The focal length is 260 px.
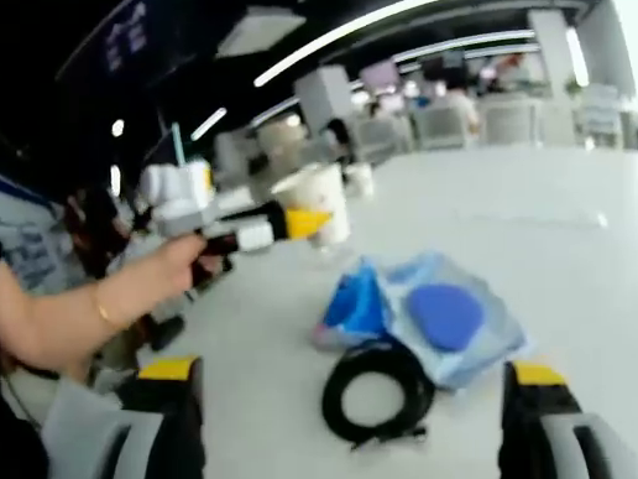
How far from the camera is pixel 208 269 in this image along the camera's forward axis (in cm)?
27.9

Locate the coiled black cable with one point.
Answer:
[377, 392]

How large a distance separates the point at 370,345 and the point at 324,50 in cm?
592.2

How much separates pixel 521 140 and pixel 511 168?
3.541 ft

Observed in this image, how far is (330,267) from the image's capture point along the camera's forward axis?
469 mm

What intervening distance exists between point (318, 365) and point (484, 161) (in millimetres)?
763

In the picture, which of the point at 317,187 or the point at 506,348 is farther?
the point at 317,187

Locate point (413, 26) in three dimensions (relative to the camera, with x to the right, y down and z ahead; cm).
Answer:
(171.8, -428.2, 370.6)

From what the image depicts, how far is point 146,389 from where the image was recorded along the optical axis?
2.80 inches

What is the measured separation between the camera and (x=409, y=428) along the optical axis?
165 millimetres

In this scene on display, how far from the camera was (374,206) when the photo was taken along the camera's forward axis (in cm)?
66.3

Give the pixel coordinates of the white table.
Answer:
(607, 267)

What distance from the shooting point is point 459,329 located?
228mm

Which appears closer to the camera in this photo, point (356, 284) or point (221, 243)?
point (221, 243)

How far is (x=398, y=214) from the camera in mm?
561

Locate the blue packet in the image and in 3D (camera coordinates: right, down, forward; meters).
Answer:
(434, 318), at (0.123, 0.086, 0.254)

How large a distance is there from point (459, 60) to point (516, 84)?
2531 mm

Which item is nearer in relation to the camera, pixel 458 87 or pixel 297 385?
pixel 297 385

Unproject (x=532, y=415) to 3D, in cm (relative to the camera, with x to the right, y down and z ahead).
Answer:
(6.1, 5.2, 4.4)

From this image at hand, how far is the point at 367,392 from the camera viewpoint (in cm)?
22.5
